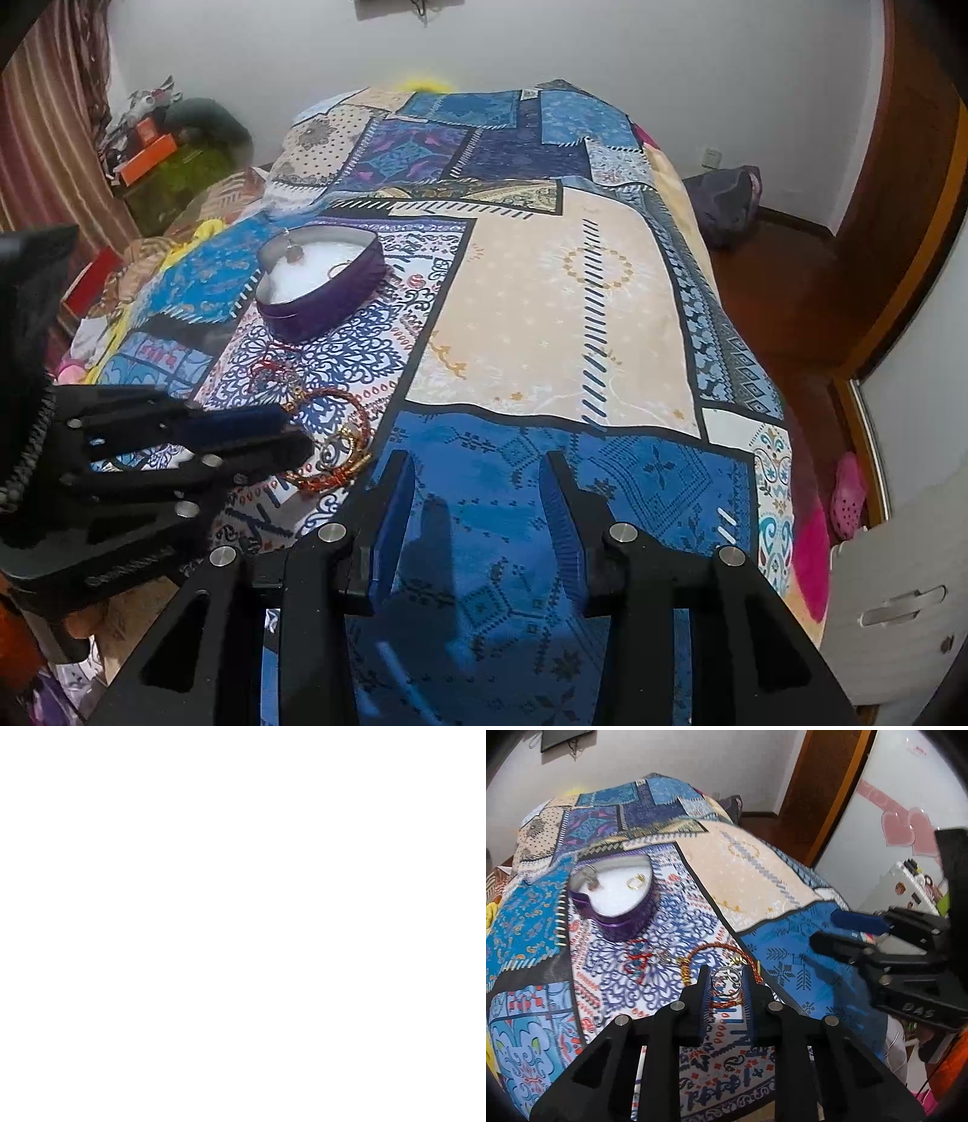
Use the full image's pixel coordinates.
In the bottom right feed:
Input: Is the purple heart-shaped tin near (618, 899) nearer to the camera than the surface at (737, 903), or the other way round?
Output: the purple heart-shaped tin near (618, 899)
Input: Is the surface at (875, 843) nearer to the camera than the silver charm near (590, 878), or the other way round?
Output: the silver charm near (590, 878)
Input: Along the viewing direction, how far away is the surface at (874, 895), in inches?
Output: 27.6in
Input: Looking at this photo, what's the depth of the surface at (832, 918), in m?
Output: 0.152m
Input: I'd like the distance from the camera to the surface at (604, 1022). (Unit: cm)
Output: 10.3cm
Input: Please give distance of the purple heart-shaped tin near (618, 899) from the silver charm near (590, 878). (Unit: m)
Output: 0.051m
